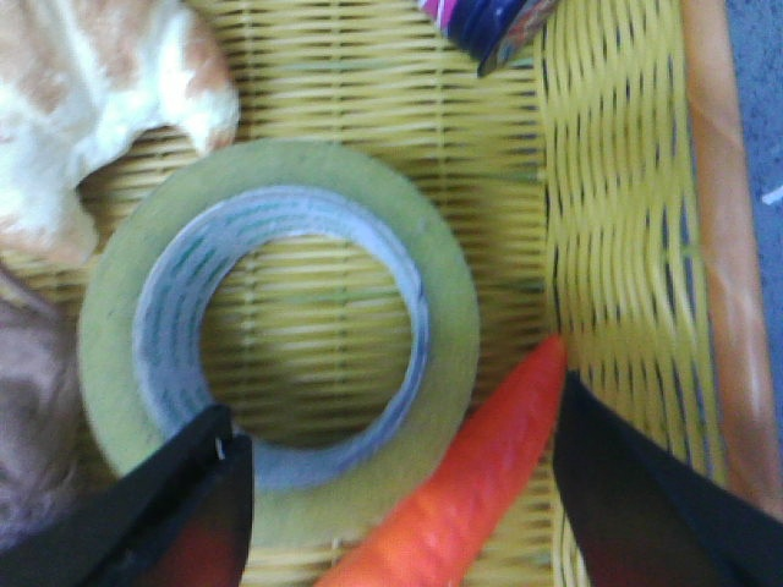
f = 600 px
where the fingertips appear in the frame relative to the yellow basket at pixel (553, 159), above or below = below
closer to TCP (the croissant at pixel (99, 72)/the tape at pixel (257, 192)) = the tape
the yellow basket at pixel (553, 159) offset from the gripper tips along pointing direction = 123mm
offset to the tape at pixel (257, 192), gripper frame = left 42mm, then up 33mm, then forward 76mm
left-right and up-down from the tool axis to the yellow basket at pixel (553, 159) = right 56mm, then up 35mm
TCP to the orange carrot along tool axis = 40mm
